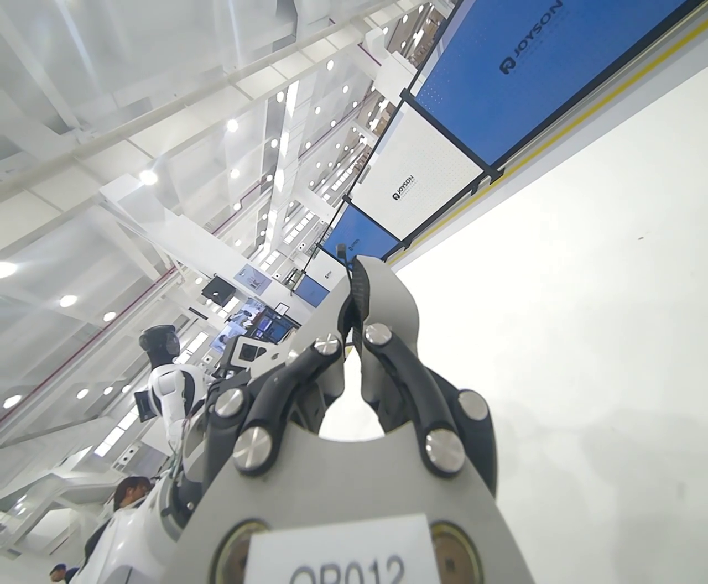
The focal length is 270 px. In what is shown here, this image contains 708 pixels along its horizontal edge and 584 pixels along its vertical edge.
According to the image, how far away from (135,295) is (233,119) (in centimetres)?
458.2

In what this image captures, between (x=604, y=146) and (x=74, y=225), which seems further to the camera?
(x=74, y=225)

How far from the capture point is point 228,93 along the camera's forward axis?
481.1cm

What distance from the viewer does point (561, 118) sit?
178.5cm

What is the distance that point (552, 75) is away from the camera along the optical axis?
1642mm

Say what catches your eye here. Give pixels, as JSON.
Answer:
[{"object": "zip tie", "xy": [344, 253]}]

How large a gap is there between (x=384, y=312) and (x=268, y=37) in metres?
7.362

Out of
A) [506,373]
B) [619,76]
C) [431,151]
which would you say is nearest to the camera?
[506,373]

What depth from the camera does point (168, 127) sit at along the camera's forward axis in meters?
4.402

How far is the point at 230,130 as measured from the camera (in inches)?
210.20

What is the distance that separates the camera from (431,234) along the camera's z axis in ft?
9.150

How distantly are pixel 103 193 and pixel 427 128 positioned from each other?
197.31 inches

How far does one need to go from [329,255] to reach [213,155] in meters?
3.848

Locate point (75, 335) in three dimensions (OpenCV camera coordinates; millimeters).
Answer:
(-5772, 1133, 4958)

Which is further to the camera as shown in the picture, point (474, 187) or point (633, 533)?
point (474, 187)

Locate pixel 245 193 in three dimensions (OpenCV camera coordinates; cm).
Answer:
(-295.1, -229.0, 650.8)

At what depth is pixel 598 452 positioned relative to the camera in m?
0.147

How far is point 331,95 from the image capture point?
654.8 centimetres
